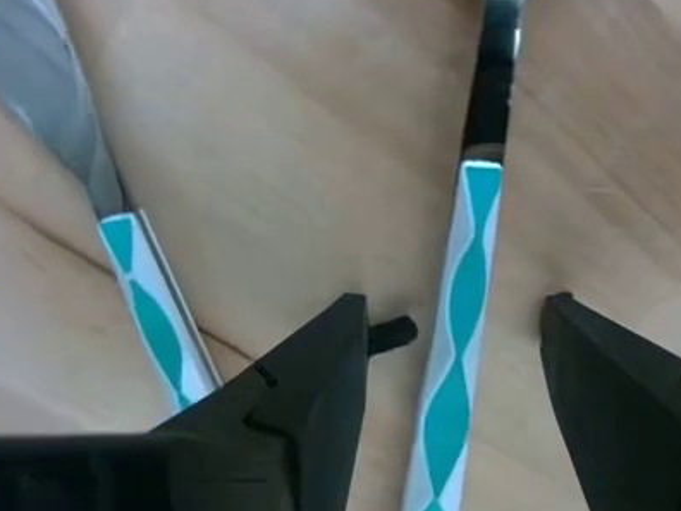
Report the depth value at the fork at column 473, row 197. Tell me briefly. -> The distance from the camera to the fork at column 473, row 197 is 9.1 cm.
